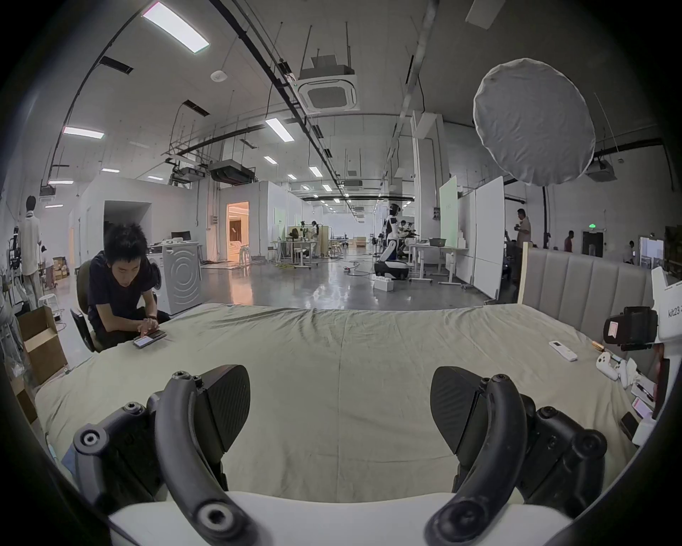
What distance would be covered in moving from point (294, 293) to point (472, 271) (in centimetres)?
314.8

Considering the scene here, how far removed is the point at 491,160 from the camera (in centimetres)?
536.2

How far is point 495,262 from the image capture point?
234.3cm

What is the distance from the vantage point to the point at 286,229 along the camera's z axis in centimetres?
742.6

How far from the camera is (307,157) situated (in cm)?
663.2

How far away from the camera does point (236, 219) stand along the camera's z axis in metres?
6.811

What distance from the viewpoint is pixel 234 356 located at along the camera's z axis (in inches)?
21.70

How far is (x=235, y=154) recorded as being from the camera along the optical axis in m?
5.754

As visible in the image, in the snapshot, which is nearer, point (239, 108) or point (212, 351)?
point (212, 351)

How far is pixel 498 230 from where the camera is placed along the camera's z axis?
2.229 meters

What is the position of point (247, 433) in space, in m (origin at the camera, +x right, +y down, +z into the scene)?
(-0.181, 0.307, 0.284)

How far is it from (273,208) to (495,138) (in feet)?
23.249

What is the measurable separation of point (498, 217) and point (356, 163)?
21.109 ft

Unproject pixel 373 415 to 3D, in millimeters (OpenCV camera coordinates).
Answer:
(66, 295, 354)

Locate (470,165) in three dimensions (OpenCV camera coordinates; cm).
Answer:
(451.9, -378.5, 549.4)

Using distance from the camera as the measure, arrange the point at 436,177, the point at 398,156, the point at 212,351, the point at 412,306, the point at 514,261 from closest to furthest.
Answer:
the point at 212,351, the point at 412,306, the point at 514,261, the point at 436,177, the point at 398,156

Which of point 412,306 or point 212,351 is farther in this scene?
point 412,306

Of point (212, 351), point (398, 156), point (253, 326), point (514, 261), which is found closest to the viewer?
point (212, 351)

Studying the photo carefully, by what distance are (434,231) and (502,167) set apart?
479.1cm

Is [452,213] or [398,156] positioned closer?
[452,213]

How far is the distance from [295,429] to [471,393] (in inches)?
15.06

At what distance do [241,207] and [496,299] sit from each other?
7.913 metres

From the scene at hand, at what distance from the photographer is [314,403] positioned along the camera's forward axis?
1.284 ft
